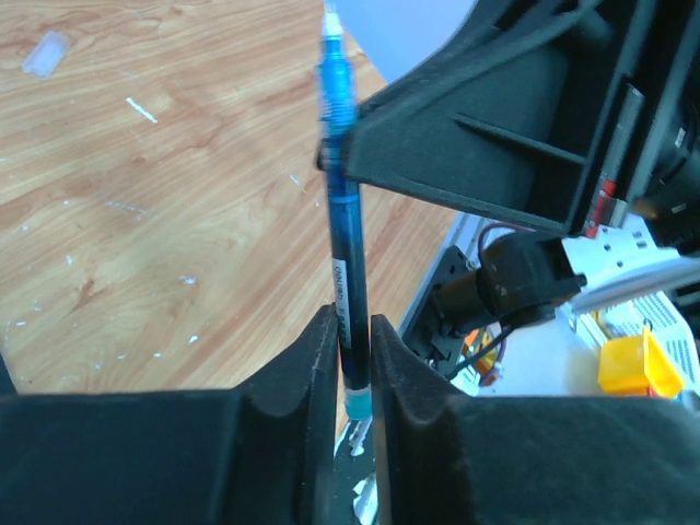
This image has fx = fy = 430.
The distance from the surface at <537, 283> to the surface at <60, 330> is 359 mm.
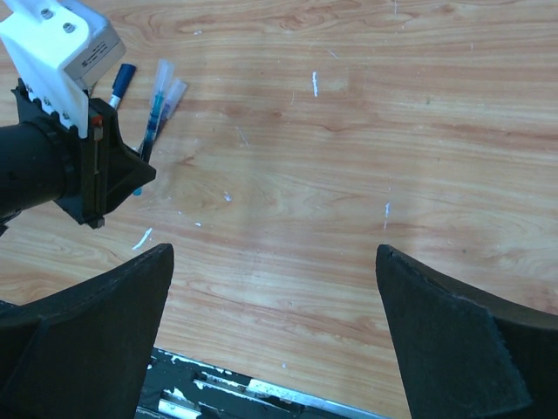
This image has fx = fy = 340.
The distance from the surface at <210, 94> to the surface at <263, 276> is 204 mm.
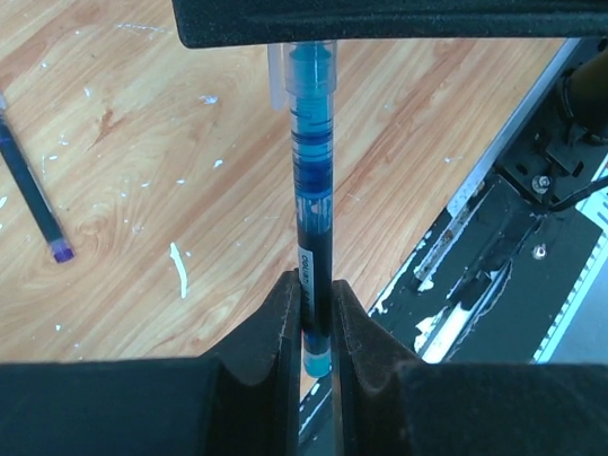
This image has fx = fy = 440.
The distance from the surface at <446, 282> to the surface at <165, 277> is 187 mm.
